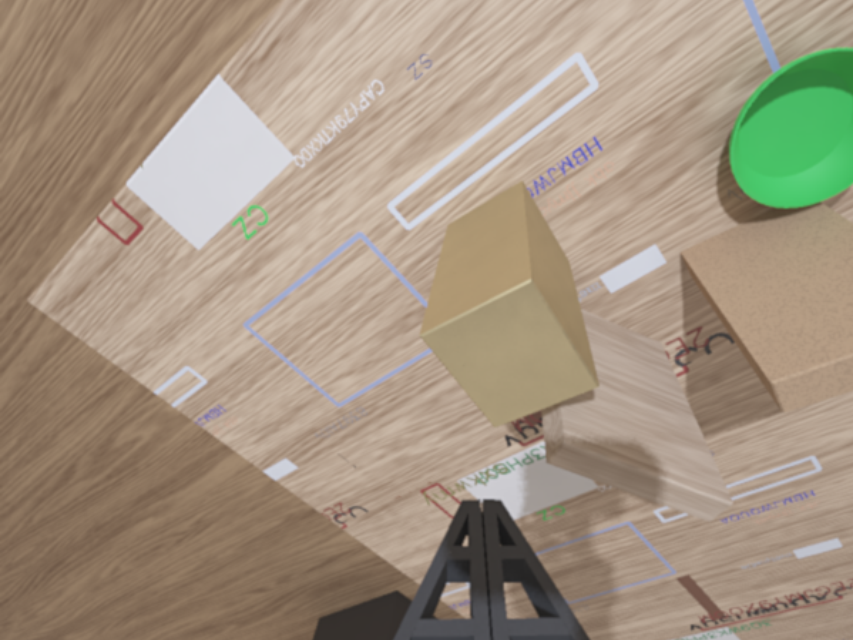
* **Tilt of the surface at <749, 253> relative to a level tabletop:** 90 deg
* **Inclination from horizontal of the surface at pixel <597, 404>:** 90 deg
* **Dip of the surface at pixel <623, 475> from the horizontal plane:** 0 deg
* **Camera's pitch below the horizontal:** 56 deg
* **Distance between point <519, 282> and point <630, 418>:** 11 cm
